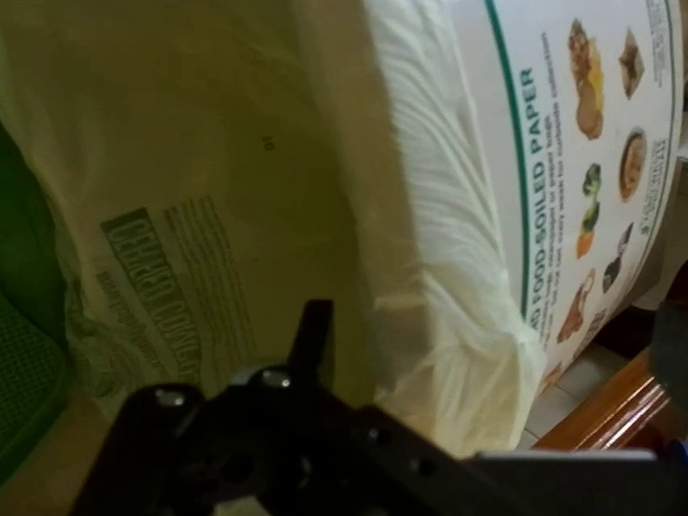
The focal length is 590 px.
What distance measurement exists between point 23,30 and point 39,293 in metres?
0.11

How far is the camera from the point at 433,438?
0.14 metres

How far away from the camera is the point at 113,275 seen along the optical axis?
0.25 m

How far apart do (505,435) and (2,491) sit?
0.26 m

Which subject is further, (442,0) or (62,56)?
(62,56)

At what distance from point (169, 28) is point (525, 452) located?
203 mm

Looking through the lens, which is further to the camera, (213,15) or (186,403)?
(213,15)

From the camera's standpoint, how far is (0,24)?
20.6cm

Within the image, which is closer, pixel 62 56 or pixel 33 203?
pixel 62 56

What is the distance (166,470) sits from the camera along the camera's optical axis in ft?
0.30

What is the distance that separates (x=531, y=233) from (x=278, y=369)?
0.300 ft

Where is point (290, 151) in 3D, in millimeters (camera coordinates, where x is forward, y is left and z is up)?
(258, 23, 46)

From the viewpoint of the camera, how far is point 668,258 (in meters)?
0.73

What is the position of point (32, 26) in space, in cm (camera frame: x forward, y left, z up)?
(21.1, 10.7, 8.0)

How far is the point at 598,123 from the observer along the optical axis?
0.626 feet

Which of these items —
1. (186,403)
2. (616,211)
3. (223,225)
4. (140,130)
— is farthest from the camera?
(223,225)

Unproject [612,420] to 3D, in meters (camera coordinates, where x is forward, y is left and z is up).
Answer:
(0.434, -0.201, -0.122)

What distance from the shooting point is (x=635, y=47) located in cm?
20.4

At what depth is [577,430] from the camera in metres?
0.43

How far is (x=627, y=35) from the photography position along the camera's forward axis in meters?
0.20

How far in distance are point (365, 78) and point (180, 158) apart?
0.16m

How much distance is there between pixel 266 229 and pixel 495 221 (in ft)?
0.52

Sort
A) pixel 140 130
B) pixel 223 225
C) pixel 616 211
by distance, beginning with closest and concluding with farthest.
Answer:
pixel 616 211
pixel 140 130
pixel 223 225
